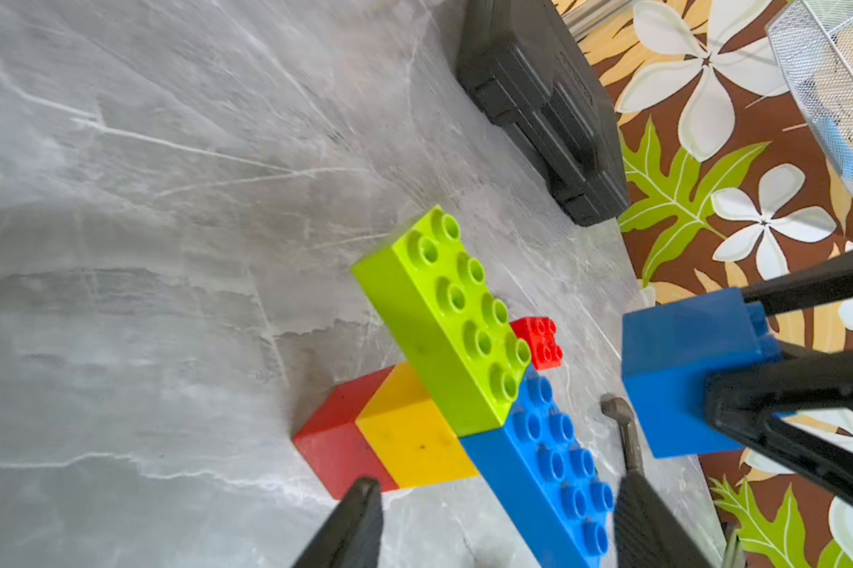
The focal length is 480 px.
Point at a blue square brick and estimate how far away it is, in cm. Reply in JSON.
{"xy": [707, 334], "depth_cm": 14.0}
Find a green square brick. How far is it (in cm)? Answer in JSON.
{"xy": [423, 281], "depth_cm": 14.0}
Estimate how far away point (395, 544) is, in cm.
21.3
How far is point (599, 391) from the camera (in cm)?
44.6
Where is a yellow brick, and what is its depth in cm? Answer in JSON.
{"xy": [404, 426], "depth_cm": 16.4}
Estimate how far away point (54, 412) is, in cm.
13.7
